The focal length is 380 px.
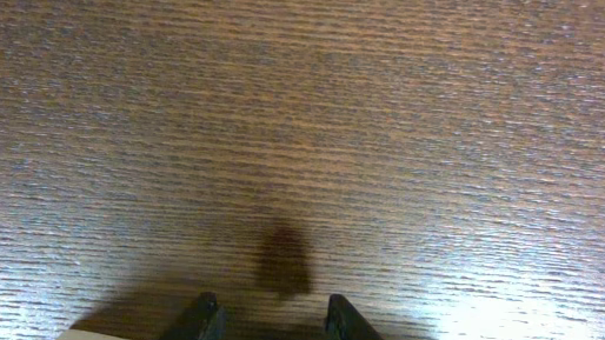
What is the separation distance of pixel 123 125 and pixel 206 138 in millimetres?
23

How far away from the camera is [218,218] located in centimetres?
10.4

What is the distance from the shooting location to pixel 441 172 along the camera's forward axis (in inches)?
4.10

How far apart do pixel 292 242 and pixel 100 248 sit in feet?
0.180

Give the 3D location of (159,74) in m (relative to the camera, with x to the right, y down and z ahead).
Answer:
(-0.038, -0.025, 0.098)

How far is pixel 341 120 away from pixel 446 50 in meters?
0.031

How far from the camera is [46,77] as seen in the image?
0.320 ft

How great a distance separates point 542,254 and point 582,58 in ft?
0.169

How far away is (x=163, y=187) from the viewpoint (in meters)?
0.102

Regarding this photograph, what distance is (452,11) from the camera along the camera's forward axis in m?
0.098

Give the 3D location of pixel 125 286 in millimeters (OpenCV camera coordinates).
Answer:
(-51, 34, 106)

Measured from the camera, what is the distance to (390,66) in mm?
100

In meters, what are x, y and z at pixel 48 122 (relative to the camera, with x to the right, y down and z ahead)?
(-0.070, -0.013, 0.099)

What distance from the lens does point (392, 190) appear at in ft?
0.342

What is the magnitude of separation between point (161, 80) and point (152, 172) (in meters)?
0.025

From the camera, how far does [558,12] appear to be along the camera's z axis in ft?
0.326

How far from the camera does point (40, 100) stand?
98mm

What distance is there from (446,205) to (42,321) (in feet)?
0.398
